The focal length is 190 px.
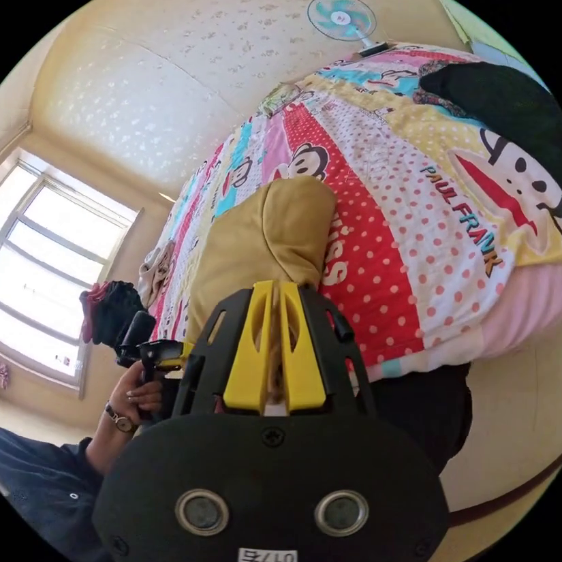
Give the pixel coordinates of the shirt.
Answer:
(266, 242)

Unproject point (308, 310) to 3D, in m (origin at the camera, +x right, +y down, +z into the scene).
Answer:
(0.014, 0.015, 0.095)

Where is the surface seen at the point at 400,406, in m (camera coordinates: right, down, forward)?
(0.116, 0.117, 0.137)

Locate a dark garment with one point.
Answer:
[503,113]

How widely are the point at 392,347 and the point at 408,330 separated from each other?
21 millimetres

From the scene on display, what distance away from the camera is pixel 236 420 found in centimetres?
4.5

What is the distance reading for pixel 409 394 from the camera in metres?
0.14

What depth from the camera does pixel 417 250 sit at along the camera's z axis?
16.0cm

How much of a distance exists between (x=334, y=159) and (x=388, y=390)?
37.8cm

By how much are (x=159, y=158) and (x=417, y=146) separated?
2027 millimetres

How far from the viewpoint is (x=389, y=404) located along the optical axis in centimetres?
14.4

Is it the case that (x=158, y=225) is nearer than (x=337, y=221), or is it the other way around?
(x=337, y=221)

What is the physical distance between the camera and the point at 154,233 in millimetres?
1698

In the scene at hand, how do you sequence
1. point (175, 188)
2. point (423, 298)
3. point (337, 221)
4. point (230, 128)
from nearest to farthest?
point (423, 298), point (337, 221), point (230, 128), point (175, 188)

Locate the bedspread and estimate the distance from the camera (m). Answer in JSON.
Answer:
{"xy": [422, 229], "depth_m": 0.164}

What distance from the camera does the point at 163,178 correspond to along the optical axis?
1.58 metres

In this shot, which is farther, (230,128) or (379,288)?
(230,128)

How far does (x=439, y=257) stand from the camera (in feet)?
0.47

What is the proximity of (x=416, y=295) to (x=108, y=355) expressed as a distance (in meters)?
1.89

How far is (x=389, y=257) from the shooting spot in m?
0.18
